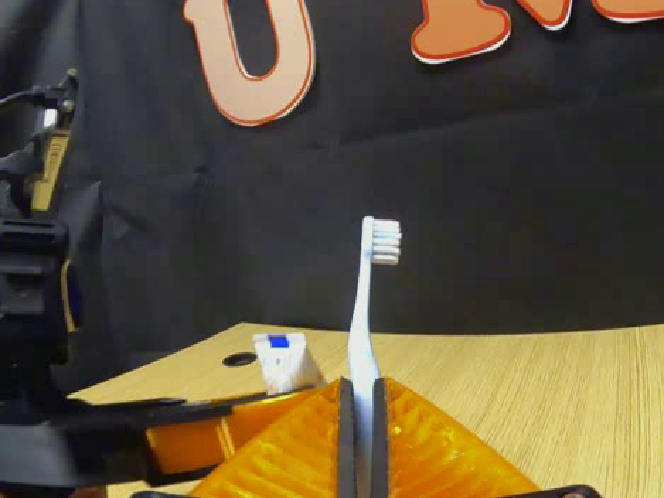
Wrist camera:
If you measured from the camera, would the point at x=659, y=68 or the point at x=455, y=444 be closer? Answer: the point at x=455, y=444
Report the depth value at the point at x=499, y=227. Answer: approx. 51.6 cm
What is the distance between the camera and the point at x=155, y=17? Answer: approx. 73.8 cm
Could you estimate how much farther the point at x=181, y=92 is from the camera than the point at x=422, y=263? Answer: approx. 15.4 cm
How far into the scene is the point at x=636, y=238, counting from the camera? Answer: approx. 42.0 cm
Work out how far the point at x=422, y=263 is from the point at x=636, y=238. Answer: approx. 28.4 cm
